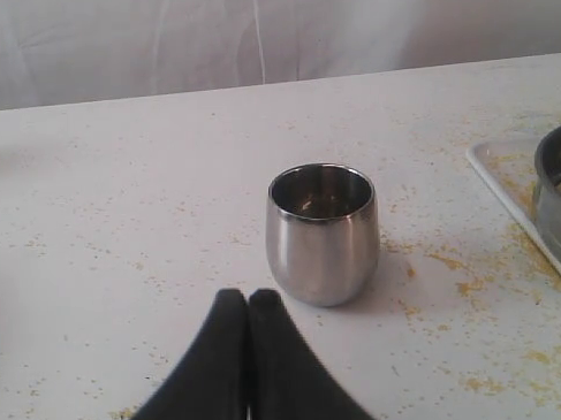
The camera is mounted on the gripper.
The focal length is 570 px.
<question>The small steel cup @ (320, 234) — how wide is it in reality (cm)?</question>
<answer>7.2</answer>
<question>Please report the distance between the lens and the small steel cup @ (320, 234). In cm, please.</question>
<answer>33.4</answer>
